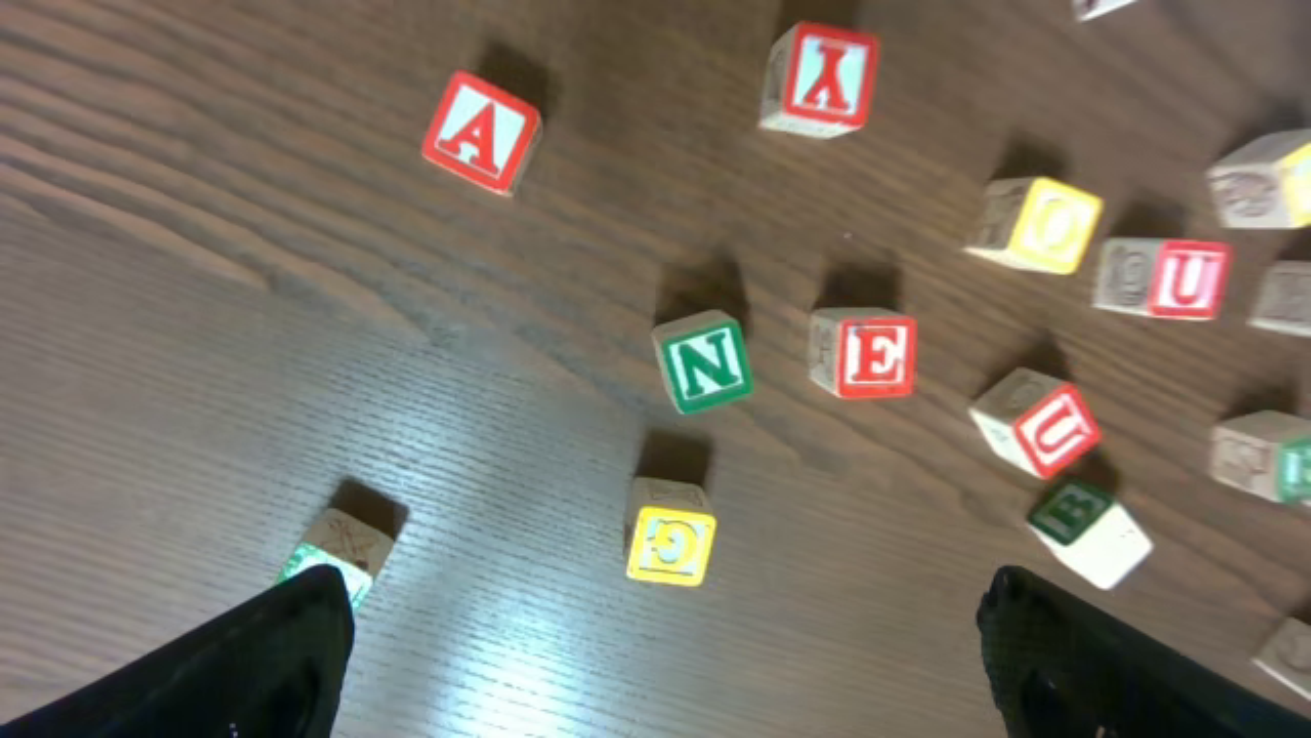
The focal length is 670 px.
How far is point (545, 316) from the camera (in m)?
0.261
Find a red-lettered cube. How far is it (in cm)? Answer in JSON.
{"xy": [484, 132], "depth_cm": 21.5}
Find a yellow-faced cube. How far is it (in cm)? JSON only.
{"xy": [1039, 216], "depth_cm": 24.3}
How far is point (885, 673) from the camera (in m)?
0.318
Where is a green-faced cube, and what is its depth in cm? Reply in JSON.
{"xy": [699, 341], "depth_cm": 24.0}
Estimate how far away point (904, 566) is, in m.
0.306
